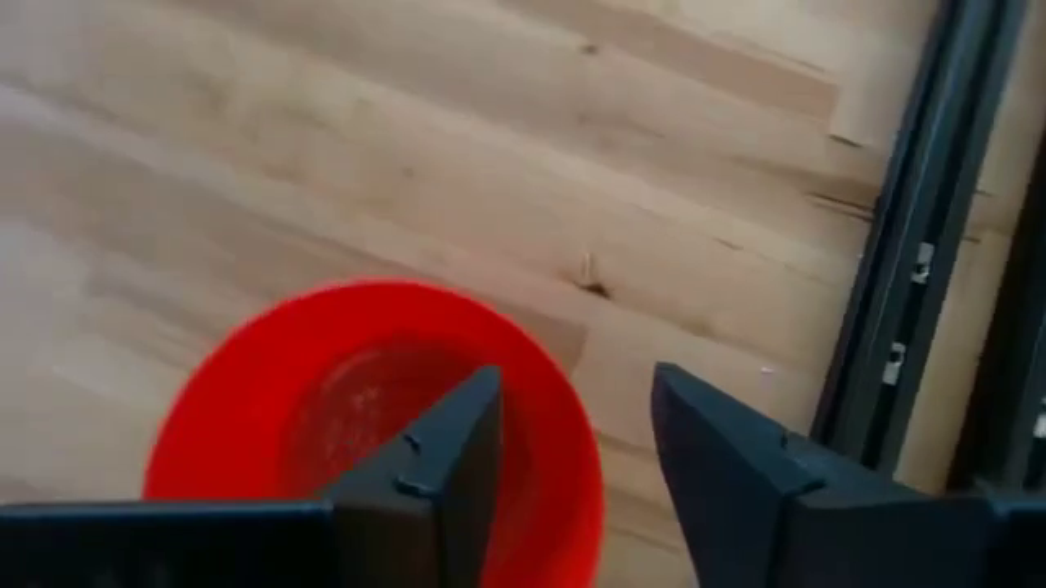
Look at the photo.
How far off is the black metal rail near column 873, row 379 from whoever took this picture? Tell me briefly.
About 184 millimeters.
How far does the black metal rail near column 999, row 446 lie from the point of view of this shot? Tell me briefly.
Around 183 millimeters.
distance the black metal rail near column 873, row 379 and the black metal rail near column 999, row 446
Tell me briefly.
About 48 millimeters.
